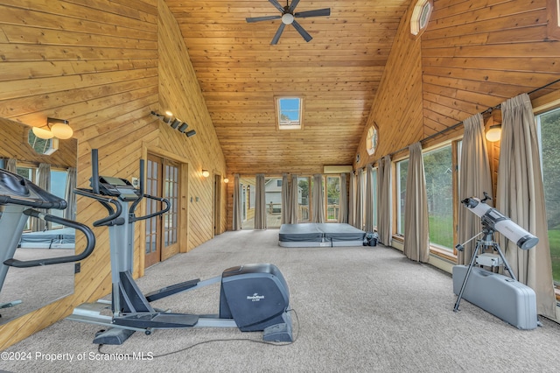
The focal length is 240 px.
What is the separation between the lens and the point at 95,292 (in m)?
2.74

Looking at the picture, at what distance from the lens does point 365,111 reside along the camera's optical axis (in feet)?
21.9

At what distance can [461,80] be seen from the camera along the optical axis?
3303 millimetres

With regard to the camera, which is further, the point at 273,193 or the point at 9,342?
the point at 273,193

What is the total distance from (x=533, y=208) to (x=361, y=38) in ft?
14.7

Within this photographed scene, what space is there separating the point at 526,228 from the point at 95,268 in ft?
15.1

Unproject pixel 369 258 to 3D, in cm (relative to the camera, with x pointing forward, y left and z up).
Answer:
(457, -172, -139)

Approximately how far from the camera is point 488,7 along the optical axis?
9.20 feet

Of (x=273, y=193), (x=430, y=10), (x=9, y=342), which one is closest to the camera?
(x=9, y=342)

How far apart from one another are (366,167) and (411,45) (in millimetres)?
3459

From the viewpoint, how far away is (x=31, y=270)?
2.07 meters

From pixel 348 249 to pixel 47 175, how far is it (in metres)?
5.09

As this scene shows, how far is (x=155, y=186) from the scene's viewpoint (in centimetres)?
423

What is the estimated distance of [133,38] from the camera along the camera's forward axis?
335cm

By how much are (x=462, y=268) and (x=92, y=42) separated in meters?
4.92

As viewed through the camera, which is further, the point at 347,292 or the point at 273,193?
the point at 273,193

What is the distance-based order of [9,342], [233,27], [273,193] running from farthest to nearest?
[273,193] > [233,27] > [9,342]

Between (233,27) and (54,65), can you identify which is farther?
(233,27)

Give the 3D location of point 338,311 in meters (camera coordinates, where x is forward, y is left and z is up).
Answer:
(2.45, -0.60, -1.28)

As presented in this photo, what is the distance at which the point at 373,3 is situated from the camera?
4531 millimetres

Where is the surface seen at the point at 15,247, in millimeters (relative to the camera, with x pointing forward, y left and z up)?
(1425, 1586, -364)

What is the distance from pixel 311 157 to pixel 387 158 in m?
3.19

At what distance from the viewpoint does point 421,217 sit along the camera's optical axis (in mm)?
4219
